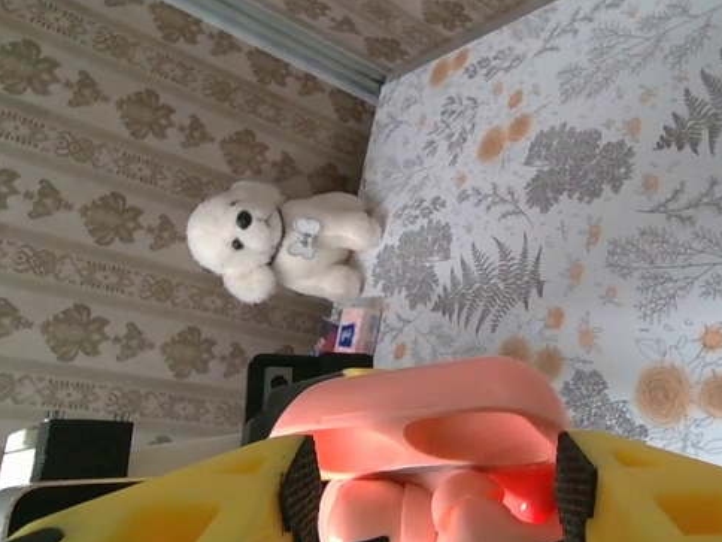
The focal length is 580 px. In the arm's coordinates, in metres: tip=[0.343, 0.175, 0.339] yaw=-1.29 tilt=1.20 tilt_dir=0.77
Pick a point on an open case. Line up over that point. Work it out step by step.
Open case: pixel (427, 424)
Spot straight below the gripper: (494, 466)
Offset right in the picture: about -0.005 m
Offset up in the picture: about 0.007 m
Picture right, in the arm's axes = (cos(yaw), sin(yaw)) = (cos(-1.29), sin(-1.29)) = (0.277, -0.961)
Picture up, in the arm's axes = (-sin(yaw), cos(yaw)) = (0.961, 0.277)
Move = offset right * picture right + offset up * picture up = -0.005 * (0.277, -0.961) + 0.007 * (0.961, 0.277) = (0.005, 0.007) m
New position = tip + move = (0.343, 0.175) + (0.005, 0.007) = (0.348, 0.182) m
Length of the move = sqrt(0.005^2 + 0.007^2) = 0.009 m
Lined up before the move (within 0.02 m)? 0.009 < 0.02, so yes
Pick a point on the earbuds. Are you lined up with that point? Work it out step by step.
Earbuds: pixel (384, 529)
Spot straight below the gripper: (494, 466)
Offset right in the picture: about -0.021 m
Offset up in the picture: about -0.008 m
Picture right, in the arm's axes = (cos(yaw), sin(yaw)) = (cos(-1.29), sin(-1.29)) = (0.277, -0.961)
Picture up, in the arm's axes = (-sin(yaw), cos(yaw)) = (0.961, 0.277)
Move = offset right * picture right + offset up * picture up = -0.021 * (0.277, -0.961) + (-0.008) * (0.961, 0.277) = (-0.014, 0.018) m
New position = tip + move = (0.343, 0.175) + (-0.014, 0.018) = (0.329, 0.193) m
Length of the move = sqrt((-0.014)^2 + 0.018^2) = 0.023 m
Lined up (within 0.02 m)? 0.023 >= 0.02, so no
